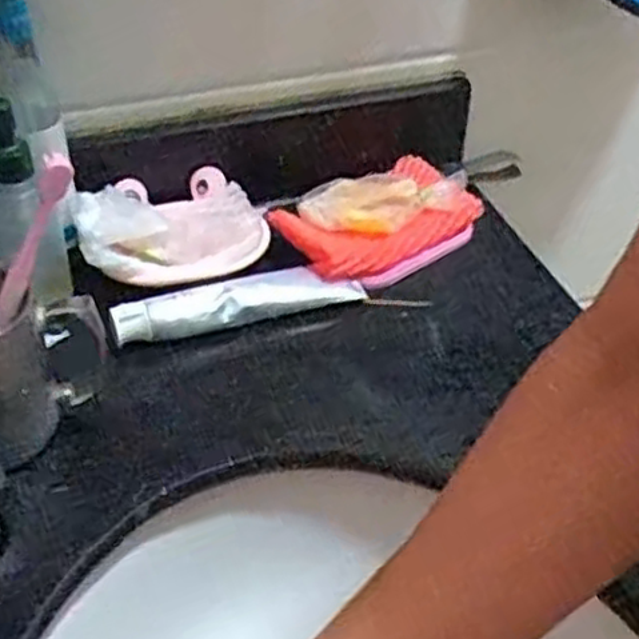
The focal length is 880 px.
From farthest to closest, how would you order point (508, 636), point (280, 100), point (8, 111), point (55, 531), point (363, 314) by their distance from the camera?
point (280, 100) > point (363, 314) > point (8, 111) > point (55, 531) > point (508, 636)

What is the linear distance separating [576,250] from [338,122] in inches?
15.07

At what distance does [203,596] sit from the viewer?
1.839ft

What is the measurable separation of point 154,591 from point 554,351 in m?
0.29

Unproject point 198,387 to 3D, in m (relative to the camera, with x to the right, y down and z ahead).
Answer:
(-0.081, 0.045, 0.581)

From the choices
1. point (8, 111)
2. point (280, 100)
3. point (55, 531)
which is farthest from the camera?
point (280, 100)

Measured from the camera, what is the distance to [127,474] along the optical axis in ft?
1.69

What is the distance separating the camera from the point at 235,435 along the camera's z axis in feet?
1.82

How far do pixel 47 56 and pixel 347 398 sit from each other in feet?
1.03

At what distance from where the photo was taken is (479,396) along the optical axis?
57.0 centimetres

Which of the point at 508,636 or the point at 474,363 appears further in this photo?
the point at 474,363

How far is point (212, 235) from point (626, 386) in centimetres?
35.5

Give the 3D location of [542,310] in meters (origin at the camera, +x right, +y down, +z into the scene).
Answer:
(0.152, -0.006, 0.630)

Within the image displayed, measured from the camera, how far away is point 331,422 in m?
0.57

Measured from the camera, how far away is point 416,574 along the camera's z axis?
388mm

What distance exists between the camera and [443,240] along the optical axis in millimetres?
693

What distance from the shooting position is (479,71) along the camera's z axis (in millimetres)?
750

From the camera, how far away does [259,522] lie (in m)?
0.56

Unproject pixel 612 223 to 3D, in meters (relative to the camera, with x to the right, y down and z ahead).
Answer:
(0.312, -0.103, 0.989)

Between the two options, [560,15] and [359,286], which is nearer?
[359,286]

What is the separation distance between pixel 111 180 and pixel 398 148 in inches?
9.76

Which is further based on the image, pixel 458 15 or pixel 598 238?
pixel 598 238

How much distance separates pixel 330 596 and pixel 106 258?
280mm
